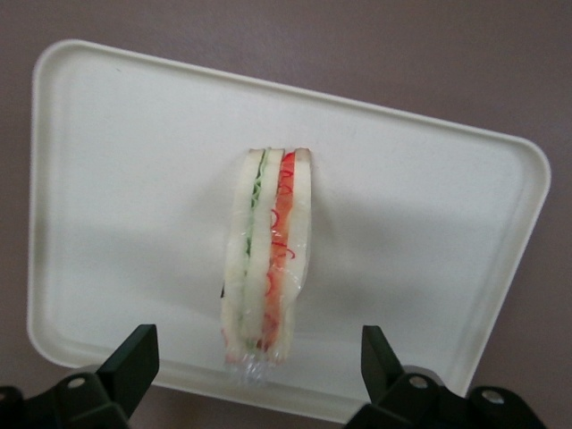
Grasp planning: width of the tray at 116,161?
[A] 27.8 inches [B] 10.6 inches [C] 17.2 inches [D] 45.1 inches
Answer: [B]
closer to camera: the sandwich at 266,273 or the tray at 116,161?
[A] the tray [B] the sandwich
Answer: [B]
